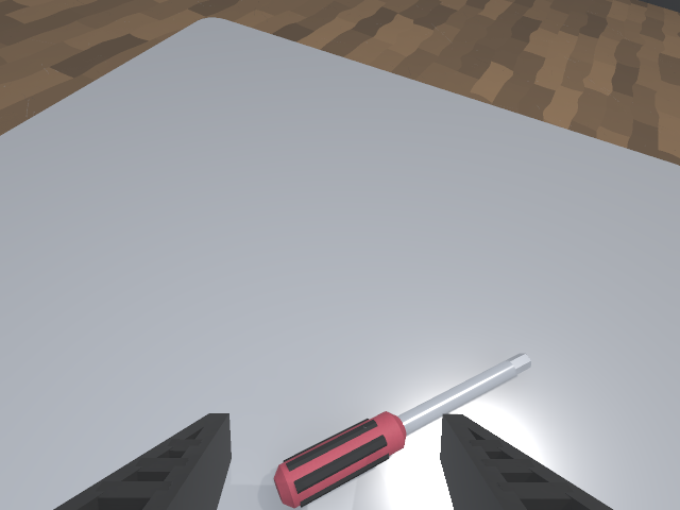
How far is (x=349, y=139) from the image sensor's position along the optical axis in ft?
0.93

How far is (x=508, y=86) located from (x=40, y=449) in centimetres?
40.0

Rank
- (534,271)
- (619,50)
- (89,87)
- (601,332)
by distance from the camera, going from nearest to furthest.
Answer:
(601,332), (534,271), (89,87), (619,50)

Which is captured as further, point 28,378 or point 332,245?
point 332,245

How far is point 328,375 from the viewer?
0.578ft

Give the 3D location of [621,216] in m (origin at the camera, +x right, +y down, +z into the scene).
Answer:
(0.182, -0.025, 0.268)

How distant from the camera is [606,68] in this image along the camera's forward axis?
41.5cm

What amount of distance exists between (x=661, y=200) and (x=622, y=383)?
0.16 metres

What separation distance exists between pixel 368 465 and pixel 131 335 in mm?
111

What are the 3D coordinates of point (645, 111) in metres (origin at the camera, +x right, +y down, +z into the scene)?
(0.272, -0.128, 0.369)

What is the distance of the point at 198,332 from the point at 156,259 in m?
0.05

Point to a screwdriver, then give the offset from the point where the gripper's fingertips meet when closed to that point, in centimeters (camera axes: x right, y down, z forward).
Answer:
(376,439), offset (1.4, 2.8, 6.1)

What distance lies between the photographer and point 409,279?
21.4 centimetres

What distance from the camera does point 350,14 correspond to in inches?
16.54

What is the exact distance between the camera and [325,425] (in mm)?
163

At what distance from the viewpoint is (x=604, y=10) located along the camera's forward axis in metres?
0.53

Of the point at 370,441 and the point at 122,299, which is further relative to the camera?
the point at 122,299

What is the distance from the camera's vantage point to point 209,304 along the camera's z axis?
19.0 centimetres
